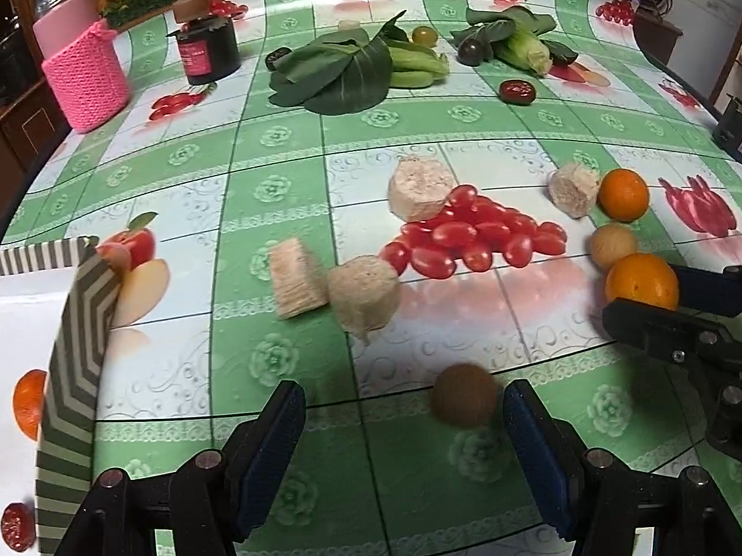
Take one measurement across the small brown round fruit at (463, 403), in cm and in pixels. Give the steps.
True size ≈ 2.3 cm
Opposite edges: (460, 428), (469, 363)
Apparent size = √((469 − 460)² + (428 − 363)²) = 66 px
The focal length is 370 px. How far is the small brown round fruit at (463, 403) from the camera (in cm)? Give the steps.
Depth = focal length × true size / apparent size = 370 × 2.3 / 66 = 12.9 cm
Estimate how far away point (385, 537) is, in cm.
10.0
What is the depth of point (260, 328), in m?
0.14
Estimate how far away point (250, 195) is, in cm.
18.0
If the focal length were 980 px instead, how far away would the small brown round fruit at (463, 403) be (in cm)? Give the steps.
Depth = focal length × true size / apparent size = 980 × 2.3 / 66 = 34.2 cm
